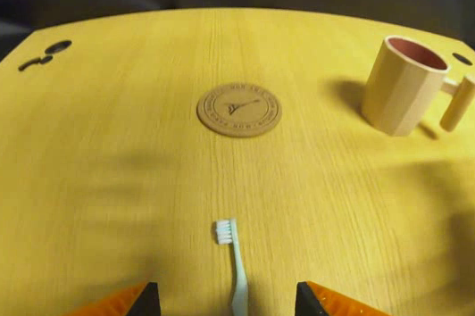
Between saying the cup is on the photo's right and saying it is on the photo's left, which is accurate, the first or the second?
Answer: the first
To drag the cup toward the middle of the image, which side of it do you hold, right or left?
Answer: left
